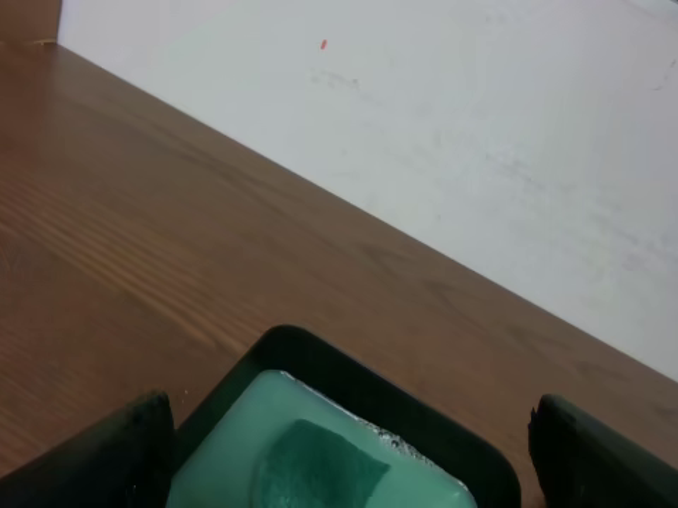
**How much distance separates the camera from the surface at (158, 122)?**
Close to 58.4 cm.

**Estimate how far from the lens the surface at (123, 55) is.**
Depth: 63.1 cm.

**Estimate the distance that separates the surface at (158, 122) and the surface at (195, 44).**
Close to 11.4 cm.

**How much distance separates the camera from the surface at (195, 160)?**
Estimated at 54.2 cm.

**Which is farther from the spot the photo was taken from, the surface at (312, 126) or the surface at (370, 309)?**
The surface at (312, 126) is deeper.

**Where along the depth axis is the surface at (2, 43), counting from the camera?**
About 57.4 cm from the camera.

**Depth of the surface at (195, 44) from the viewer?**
It's 59.9 cm away.

